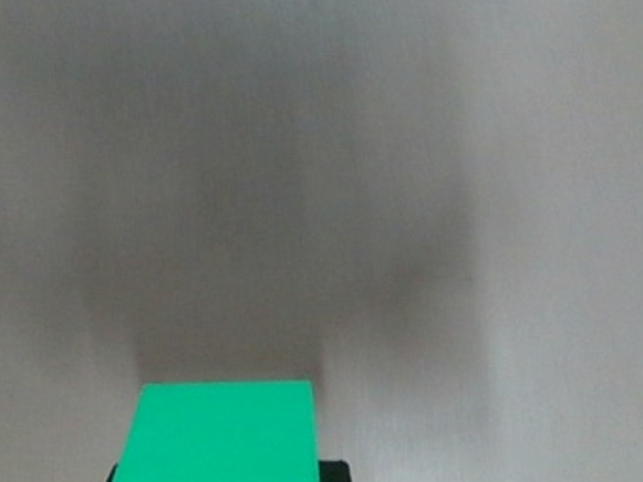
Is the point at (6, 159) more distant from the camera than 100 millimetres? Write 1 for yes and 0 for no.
1

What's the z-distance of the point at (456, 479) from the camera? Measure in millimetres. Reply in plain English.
Estimated at 195 millimetres.

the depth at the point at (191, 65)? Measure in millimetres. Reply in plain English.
Around 192 millimetres.

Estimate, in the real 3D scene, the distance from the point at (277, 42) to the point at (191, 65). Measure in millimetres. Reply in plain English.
Roughly 23 millimetres.

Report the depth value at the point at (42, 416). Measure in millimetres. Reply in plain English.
About 196 millimetres.

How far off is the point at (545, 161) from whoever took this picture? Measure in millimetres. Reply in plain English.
The point at (545, 161) sits about 191 millimetres away.

